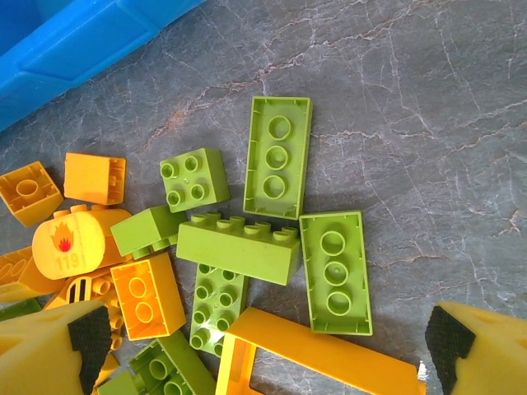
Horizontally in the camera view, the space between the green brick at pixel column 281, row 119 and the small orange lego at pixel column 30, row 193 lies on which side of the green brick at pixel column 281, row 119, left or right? Left.
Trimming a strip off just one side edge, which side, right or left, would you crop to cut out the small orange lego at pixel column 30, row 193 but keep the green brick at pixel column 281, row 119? Left.
